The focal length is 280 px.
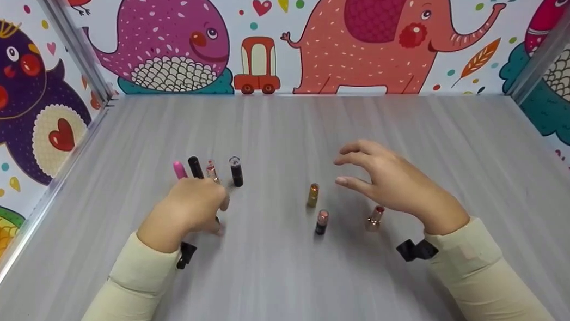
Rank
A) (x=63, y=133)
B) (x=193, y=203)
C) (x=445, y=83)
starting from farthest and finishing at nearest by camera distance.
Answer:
1. (x=445, y=83)
2. (x=63, y=133)
3. (x=193, y=203)

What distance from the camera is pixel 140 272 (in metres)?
0.335

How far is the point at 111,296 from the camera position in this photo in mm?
332

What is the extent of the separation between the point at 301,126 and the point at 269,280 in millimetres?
389

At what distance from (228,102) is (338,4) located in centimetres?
37.0

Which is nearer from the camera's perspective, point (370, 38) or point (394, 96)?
point (370, 38)

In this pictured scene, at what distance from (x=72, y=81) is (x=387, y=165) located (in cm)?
81.8

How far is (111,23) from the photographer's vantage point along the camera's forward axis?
0.702m

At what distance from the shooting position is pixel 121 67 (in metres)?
0.796

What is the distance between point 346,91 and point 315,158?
0.304m

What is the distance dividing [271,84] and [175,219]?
57.7 cm

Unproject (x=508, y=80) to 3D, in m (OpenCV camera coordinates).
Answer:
(0.624, -0.221, 0.835)

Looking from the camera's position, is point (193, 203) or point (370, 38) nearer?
point (193, 203)

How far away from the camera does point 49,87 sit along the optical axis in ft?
2.165

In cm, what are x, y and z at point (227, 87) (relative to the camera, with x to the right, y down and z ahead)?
(-17.4, -21.9, 84.5)

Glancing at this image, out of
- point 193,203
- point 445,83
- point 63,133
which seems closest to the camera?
point 193,203

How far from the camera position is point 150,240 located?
0.344 metres

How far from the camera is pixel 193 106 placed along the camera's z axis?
2.565ft

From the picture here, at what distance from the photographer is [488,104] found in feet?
2.628

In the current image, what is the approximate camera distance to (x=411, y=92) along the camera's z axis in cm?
85.7

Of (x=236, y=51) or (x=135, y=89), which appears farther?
(x=135, y=89)

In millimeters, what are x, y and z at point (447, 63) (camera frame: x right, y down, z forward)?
(437, -260, 796)

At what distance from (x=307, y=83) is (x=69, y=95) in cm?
65.0
